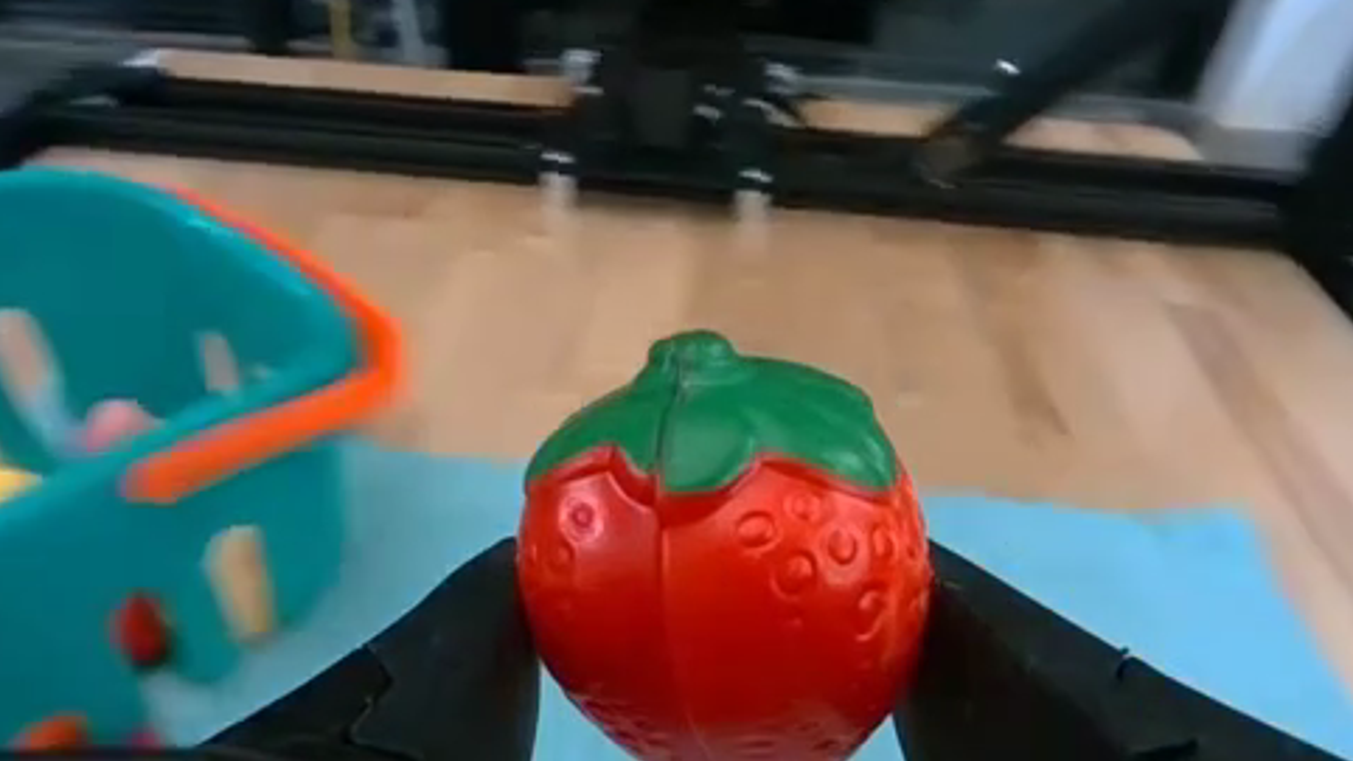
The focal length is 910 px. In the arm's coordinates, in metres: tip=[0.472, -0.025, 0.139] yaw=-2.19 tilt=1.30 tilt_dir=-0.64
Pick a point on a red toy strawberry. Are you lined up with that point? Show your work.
Red toy strawberry: at (717, 582)
Where the gripper would land if it went straight down: (718, 587)
Offset right in the image ≈ -0.004 m
Offset up in the image ≈ -0.022 m
Image right, in the arm's axes = (cos(yaw), sin(yaw)) = (cos(-2.19), sin(-2.19)) = (-0.580, -0.814)
Image up, in the arm's axes = (-sin(yaw), cos(yaw)) = (0.814, -0.580)
Move = offset right × image right + offset up × image up = -0.004 × (-0.580, -0.814) + (-0.022) × (0.814, -0.580) = (-0.016, 0.016) m
New position = tip + move = (0.472, -0.025) + (-0.016, 0.016) = (0.456, -0.009) m
Distance to move = √((-0.016)² + 0.016²) = 0.023 m
Lined up (within 0.02 m)? 0.023 ≥ 0.02, so no
